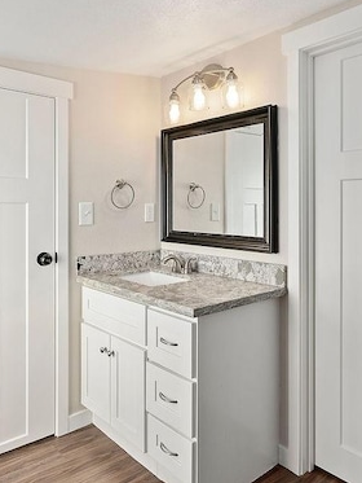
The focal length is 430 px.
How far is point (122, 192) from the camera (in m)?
2.78
